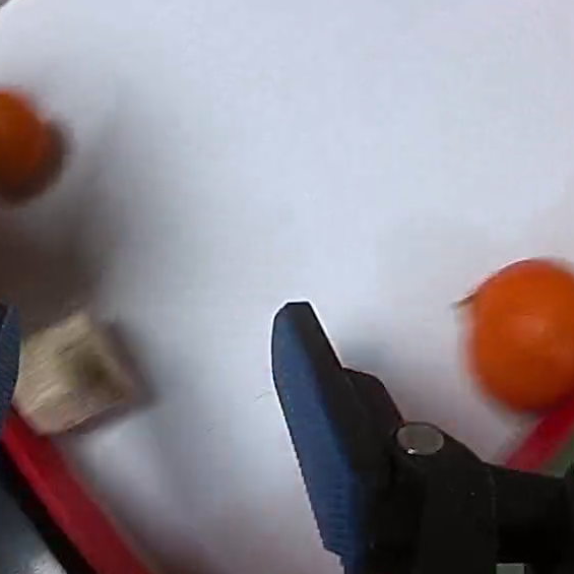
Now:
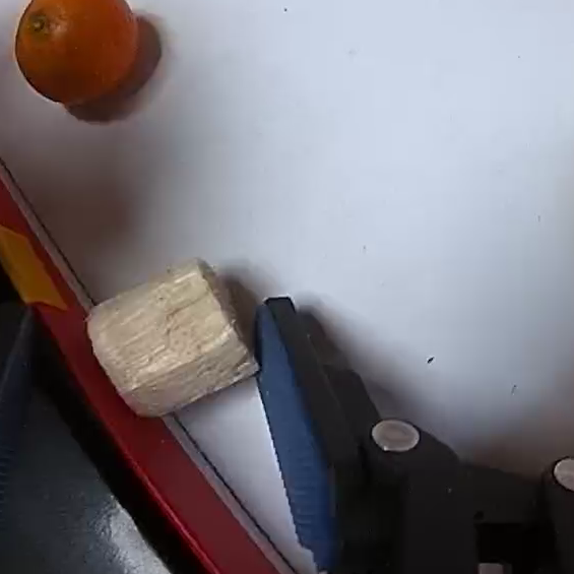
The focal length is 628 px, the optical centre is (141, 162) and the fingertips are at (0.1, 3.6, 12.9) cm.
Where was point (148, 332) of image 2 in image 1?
[45, 365]
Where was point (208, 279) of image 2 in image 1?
[94, 326]
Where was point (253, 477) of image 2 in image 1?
[124, 489]
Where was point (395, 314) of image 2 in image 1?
[236, 359]
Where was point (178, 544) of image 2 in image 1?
[74, 552]
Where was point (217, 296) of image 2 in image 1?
[101, 338]
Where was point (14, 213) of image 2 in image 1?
out of view
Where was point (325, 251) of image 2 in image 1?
[187, 307]
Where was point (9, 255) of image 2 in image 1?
out of view
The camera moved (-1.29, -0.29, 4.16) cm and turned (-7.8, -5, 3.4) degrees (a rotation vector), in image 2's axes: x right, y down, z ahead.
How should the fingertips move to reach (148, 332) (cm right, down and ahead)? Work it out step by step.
In image 1: (45, 365)
Lens distortion: too large to triangulate
Depth by eye ≈ 11.1 cm
Right of the camera = (x − centre x) × depth ÷ focal length = (148 − 141) × 11.1 ÷ 628 = 0.1 cm
Down from the camera = (y − centre y) × depth ÷ focal length = (332 − 162) × 11.1 ÷ 628 = 3.0 cm
From the fingertips = (right, down, depth) − fingertips = (0.1, 3.0, 11.1) − (0.1, 3.6, 12.9) = (0.0, -0.6, -1.8) cm
Between the fingers? maybe
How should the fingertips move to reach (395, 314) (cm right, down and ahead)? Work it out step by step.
In image 1: (236, 359)
Lens distortion: too large to triangulate
Depth by eye ≈ 11.2 cm
Right of the camera ≈ 4.9 cm
Down from the camera ≈ 2.9 cm
From the fingertips = (right, down, depth) − fingertips = (4.9, 2.9, 11.2) − (0.1, 3.6, 12.9) = (4.8, -0.7, -1.7) cm
Between the fingers? maybe
